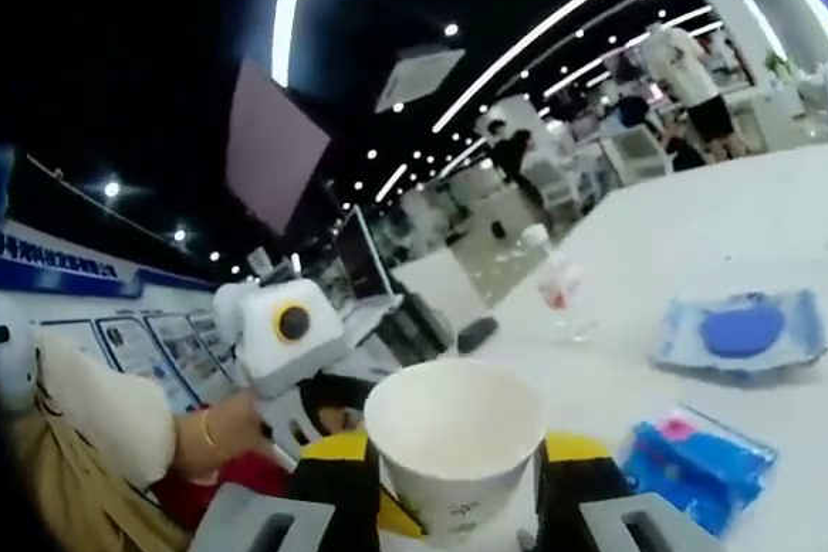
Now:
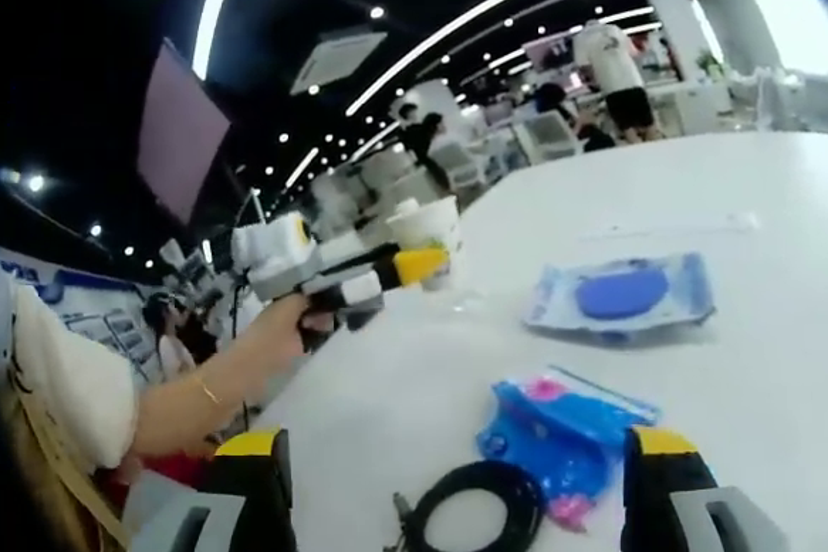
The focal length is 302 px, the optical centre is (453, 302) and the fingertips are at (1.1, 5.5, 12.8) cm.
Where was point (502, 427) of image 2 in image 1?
[634, 467]
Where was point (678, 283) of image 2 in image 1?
[794, 320]
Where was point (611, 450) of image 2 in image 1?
[735, 490]
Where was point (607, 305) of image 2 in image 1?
[731, 343]
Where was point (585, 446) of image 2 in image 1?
[714, 486]
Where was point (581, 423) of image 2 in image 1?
[712, 464]
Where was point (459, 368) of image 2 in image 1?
[588, 403]
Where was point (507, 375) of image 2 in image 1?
[643, 414]
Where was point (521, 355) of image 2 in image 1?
[651, 392]
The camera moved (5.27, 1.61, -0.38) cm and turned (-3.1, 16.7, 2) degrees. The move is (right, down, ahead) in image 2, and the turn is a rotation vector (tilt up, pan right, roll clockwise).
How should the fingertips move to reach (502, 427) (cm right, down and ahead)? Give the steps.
In image 1: (634, 467)
Lens distortion: too large to triangulate
Estimated depth ≈ 23.5 cm
Right of the camera ≈ 4.1 cm
Down from the camera ≈ 10.5 cm
From the fingertips = (right, down, depth) - fingertips = (4.1, 10.5, 23.5) - (1.1, 5.5, 12.8) = (3.0, 5.0, 10.7) cm
Between the fingers? no
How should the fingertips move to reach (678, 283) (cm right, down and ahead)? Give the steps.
In image 1: (794, 320)
Lens distortion: too large to triangulate
Estimated depth ≈ 24.0 cm
Right of the camera ≈ 22.4 cm
Down from the camera ≈ -1.9 cm
From the fingertips = (right, down, depth) - fingertips = (22.4, -1.9, 24.0) - (1.1, 5.5, 12.8) = (21.3, -7.4, 11.2) cm
Between the fingers? no
